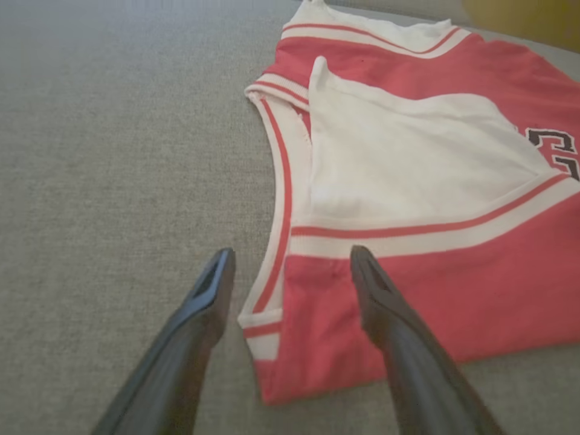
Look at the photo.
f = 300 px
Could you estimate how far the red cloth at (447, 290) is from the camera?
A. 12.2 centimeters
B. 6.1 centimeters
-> A
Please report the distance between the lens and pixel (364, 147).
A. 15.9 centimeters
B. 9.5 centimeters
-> A
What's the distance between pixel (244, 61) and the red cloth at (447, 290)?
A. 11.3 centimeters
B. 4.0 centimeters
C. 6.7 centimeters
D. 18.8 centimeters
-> D
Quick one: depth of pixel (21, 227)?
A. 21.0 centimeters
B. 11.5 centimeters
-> B
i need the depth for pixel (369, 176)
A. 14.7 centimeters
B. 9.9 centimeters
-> A
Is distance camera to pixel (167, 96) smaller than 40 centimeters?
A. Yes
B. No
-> A
